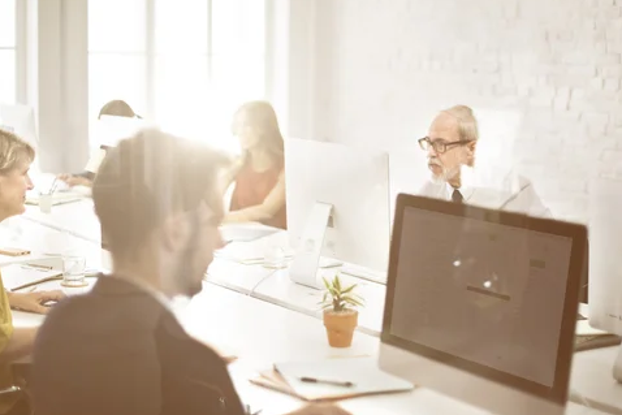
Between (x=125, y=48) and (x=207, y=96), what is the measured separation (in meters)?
0.62

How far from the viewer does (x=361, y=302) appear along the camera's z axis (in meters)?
2.84

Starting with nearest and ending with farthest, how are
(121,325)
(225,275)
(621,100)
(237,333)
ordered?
(121,325) → (237,333) → (225,275) → (621,100)

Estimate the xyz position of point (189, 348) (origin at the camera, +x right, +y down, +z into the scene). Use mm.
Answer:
(-206, 237, 1698)

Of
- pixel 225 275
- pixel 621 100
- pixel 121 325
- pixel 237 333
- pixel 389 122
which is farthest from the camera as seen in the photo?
pixel 389 122

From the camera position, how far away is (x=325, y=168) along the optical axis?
2.90 meters

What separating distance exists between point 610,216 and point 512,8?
10.0 ft

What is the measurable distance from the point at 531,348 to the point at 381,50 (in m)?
4.24

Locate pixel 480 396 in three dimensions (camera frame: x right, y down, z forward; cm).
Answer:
(31, 35, 184)

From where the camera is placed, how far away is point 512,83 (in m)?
5.02

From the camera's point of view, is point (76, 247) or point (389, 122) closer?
point (76, 247)

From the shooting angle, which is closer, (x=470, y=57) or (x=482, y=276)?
(x=482, y=276)

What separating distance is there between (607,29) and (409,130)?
4.70 feet

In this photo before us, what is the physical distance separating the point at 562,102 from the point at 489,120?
1.51ft

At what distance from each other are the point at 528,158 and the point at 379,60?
4.26 feet

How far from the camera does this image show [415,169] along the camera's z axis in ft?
18.6

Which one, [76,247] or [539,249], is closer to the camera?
[539,249]

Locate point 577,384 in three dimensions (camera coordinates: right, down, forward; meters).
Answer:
(0.57, 0.38, 2.15)

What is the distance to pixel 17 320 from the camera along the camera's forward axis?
2.61 m

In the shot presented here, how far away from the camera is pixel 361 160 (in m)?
2.79

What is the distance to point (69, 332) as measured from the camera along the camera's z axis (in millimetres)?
1608

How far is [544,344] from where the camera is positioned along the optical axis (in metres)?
1.75

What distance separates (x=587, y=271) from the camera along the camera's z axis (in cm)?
236
